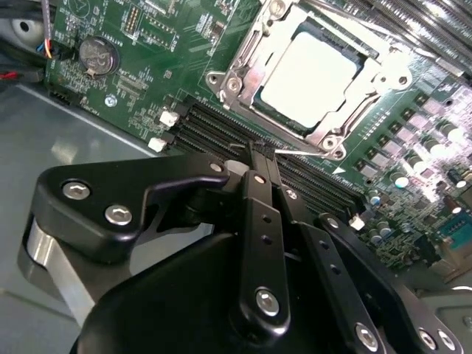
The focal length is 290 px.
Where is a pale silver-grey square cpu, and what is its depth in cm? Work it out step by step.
Location: (310, 70)
Endpoints: (286, 116), (334, 48)
Apparent span = √((334 − 286)² + (116 − 48)²) = 83 px
Actual span ≈ 4.4 cm
Distance from the camera = focal length × actual span ÷ apparent span = 290 × 4.4 ÷ 83 = 15.4 cm
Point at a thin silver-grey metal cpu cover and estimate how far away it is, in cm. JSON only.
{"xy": [247, 66], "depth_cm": 16.6}
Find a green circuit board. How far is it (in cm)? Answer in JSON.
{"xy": [147, 81], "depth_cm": 18.1}
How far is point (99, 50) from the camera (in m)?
0.168
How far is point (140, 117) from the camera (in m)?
0.195
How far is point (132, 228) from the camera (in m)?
0.072
